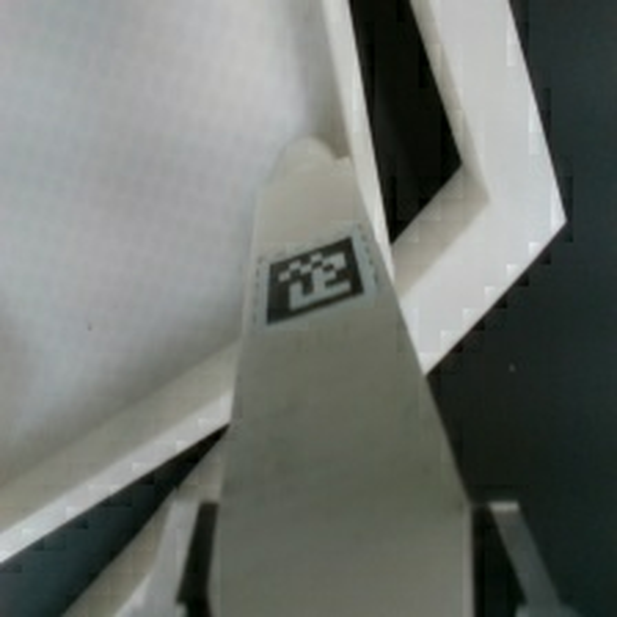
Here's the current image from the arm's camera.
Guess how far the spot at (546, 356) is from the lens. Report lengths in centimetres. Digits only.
20
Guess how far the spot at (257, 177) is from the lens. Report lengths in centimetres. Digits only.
17
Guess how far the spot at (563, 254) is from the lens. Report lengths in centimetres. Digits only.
19
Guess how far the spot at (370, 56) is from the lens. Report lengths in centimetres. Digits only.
16
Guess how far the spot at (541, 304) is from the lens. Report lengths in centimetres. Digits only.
19
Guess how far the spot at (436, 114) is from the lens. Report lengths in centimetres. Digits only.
17
